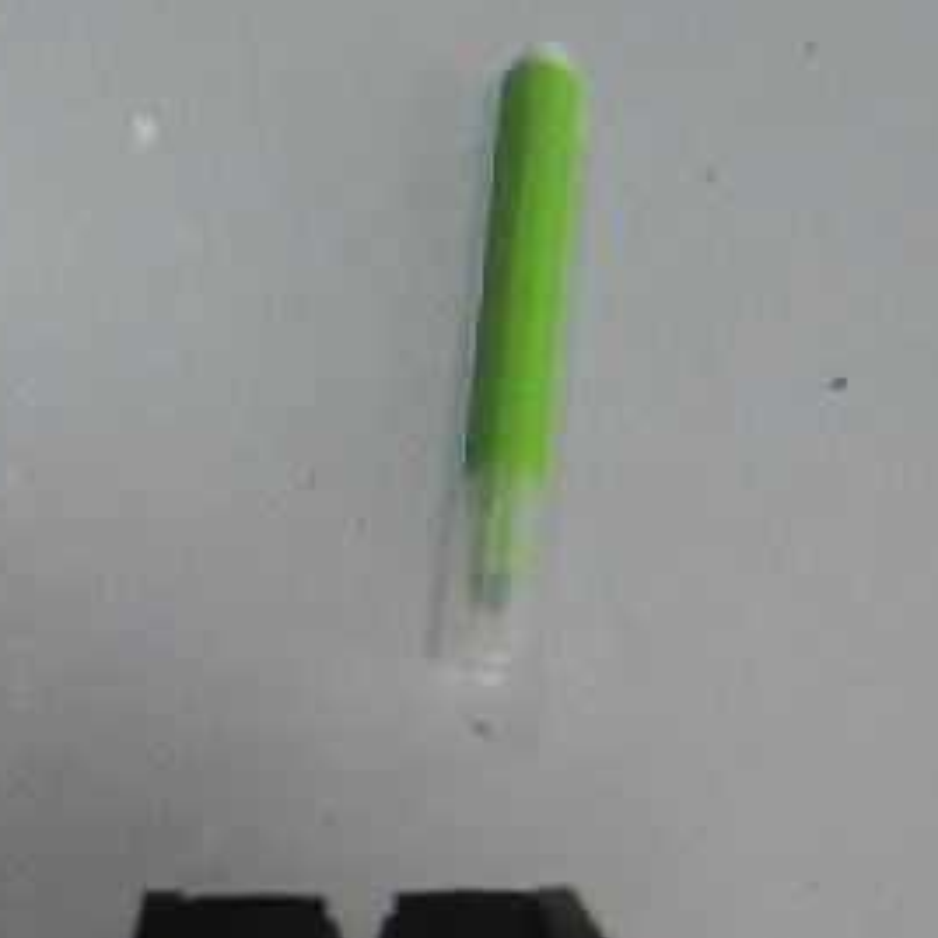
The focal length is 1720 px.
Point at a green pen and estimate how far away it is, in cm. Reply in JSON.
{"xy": [533, 162], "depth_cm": 34.7}
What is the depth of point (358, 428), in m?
0.334
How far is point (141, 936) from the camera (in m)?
0.112
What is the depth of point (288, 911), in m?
0.116
